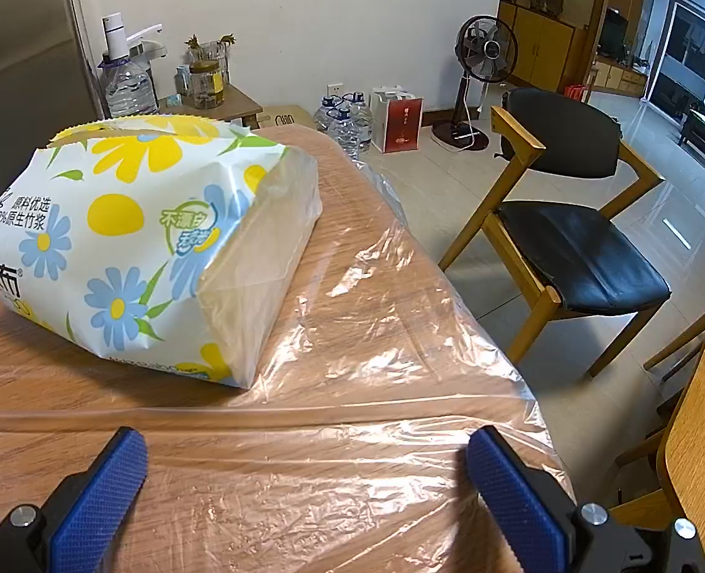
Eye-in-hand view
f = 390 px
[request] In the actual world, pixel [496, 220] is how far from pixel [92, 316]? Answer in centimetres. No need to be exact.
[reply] Close to 93 centimetres.
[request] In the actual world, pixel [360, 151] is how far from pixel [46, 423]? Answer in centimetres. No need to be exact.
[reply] Close to 184 centimetres.
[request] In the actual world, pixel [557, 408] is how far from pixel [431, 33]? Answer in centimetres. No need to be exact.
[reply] Close to 182 centimetres.
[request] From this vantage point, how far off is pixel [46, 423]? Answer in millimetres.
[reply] Somewhere near 99 millimetres.
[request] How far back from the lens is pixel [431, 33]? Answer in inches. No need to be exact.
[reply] About 66 inches.
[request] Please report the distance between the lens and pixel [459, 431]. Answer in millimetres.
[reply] About 114 millimetres from the camera.
